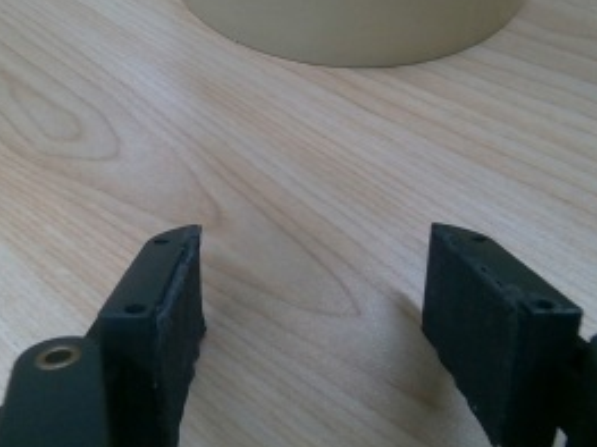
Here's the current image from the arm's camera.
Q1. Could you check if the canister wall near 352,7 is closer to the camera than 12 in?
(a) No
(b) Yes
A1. b

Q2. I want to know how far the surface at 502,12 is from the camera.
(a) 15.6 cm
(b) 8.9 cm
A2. a

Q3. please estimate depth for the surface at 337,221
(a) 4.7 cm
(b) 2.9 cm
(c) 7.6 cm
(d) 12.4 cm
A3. d

